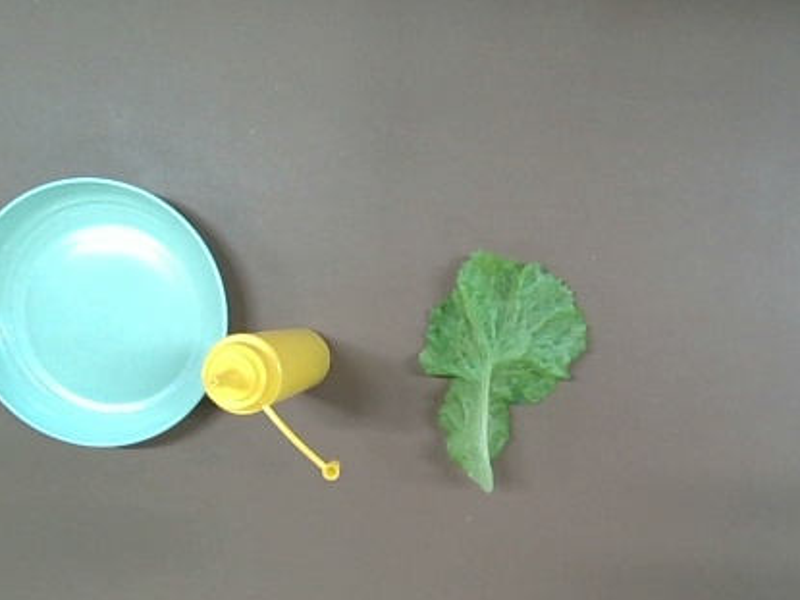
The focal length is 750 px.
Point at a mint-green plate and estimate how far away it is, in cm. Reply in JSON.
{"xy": [95, 292], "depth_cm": 56.4}
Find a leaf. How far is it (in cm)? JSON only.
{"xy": [506, 334], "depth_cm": 55.0}
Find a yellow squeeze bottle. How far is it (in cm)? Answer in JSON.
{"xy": [253, 369], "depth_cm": 42.3}
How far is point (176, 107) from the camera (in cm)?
55.4
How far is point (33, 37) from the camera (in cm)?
55.0
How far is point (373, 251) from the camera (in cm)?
56.4
